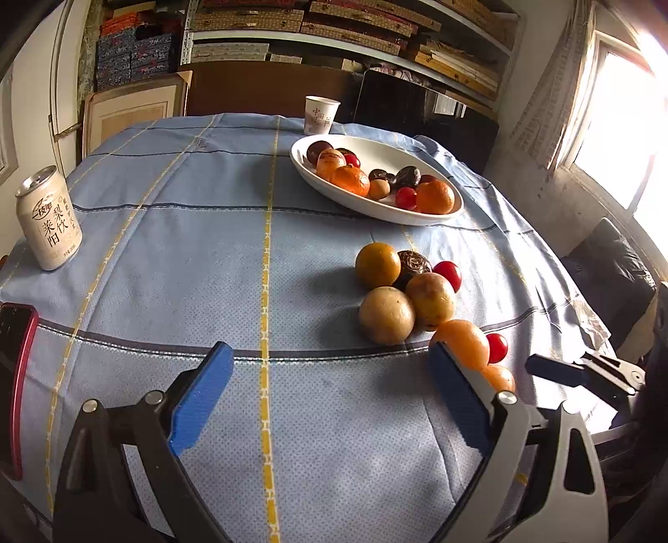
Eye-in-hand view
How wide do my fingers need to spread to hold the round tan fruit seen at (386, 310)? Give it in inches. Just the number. 1.6
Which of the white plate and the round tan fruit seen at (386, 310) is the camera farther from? white plate
